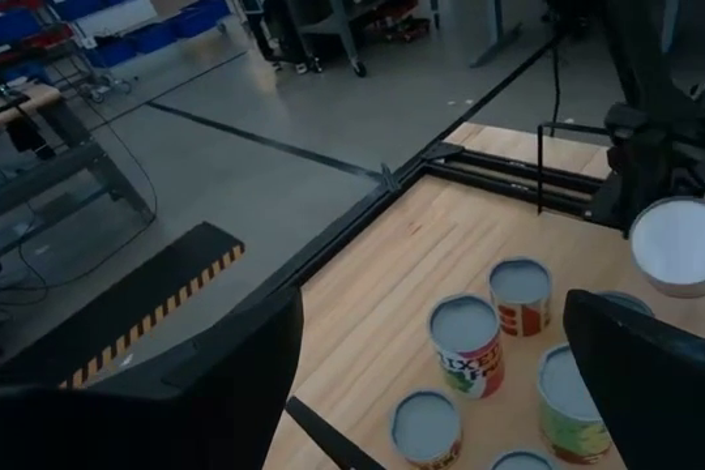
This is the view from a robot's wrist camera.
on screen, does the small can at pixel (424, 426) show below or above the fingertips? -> below
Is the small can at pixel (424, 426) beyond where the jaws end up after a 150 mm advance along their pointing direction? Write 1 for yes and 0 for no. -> 1
